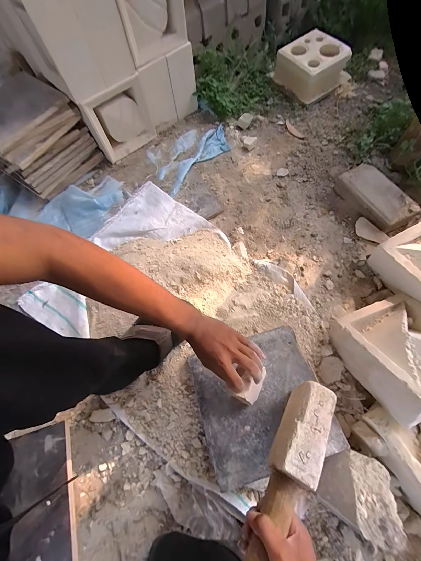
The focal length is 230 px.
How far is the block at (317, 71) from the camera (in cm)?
97.5
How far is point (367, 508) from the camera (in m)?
0.38
